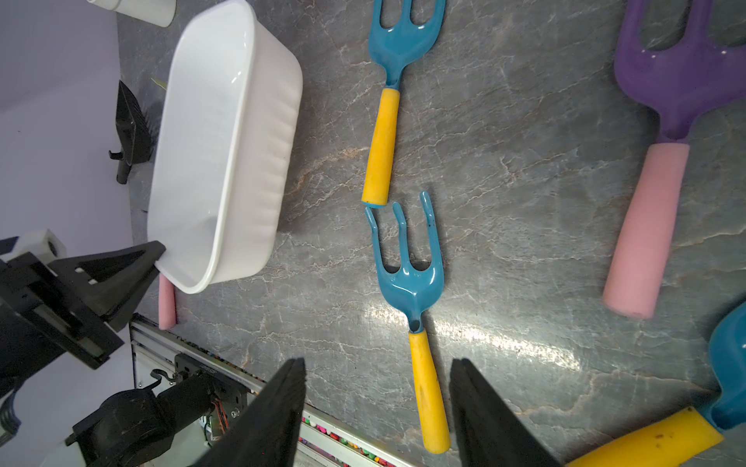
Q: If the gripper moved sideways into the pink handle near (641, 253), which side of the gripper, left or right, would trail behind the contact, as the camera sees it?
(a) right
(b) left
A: b
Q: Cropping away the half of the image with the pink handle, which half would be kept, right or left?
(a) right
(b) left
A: b
